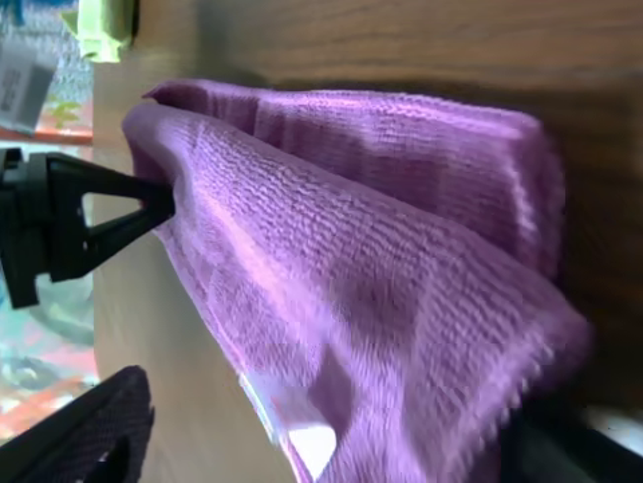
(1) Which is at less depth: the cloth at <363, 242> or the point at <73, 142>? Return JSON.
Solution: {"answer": "cloth at <363, 242>"}
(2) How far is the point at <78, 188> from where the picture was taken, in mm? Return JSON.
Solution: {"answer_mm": 237}
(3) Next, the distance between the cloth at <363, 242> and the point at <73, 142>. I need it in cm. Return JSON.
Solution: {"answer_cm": 112.5}
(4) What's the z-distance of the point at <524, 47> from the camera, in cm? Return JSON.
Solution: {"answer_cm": 8.7}
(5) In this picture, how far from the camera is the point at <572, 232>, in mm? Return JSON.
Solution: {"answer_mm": 81}
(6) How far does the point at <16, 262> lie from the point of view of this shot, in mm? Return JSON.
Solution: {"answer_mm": 211}
